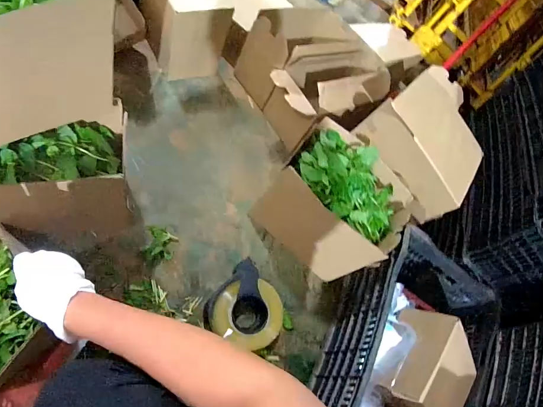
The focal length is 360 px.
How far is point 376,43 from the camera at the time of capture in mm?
898

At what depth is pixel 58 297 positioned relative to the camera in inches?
11.57

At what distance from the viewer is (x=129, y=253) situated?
0.709 metres

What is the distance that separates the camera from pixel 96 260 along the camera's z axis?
683 mm

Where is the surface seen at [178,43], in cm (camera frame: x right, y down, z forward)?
(-19.6, -39.2, 79.4)

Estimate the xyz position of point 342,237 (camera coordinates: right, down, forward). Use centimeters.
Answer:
(14.8, 6.6, 74.2)

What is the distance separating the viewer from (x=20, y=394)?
1.393 feet

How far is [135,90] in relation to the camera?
2.802ft

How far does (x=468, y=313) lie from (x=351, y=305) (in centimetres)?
32.4

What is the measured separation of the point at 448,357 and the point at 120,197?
0.755m

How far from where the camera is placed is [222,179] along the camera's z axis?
0.862 m

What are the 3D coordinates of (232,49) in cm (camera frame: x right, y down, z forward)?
(-8.5, -43.4, 95.3)

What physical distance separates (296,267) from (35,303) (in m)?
0.621

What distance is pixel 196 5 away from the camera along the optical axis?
0.728 m

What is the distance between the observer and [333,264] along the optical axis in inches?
30.72
